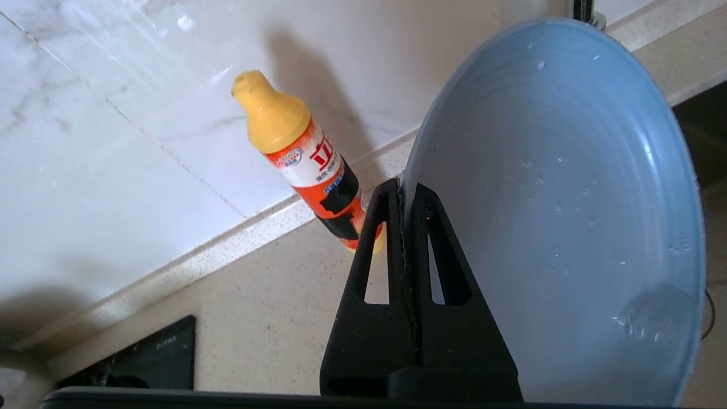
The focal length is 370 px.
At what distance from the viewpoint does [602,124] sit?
0.200 metres

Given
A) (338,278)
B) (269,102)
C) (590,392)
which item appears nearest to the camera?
(590,392)

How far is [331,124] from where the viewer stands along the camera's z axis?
1.496 ft

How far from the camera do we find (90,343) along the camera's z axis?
55.5cm

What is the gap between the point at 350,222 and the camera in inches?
16.35

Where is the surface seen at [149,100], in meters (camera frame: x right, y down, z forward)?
(-0.223, -0.113, 0.386)

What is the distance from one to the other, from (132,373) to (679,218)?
1.941ft

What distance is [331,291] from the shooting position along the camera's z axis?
1.427 ft

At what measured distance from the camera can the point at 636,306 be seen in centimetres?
20.4

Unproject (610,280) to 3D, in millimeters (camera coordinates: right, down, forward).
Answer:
(138, 40, 206)

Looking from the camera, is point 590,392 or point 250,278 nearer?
point 590,392

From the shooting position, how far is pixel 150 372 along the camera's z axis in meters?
0.472

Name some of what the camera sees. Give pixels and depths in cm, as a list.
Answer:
- detergent bottle [309, 155]: 34.9 cm

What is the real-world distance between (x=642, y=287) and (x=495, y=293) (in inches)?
3.72

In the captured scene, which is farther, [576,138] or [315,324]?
[315,324]

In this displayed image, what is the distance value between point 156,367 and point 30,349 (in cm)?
24.0

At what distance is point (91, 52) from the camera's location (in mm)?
346

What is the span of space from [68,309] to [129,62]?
1.293 feet
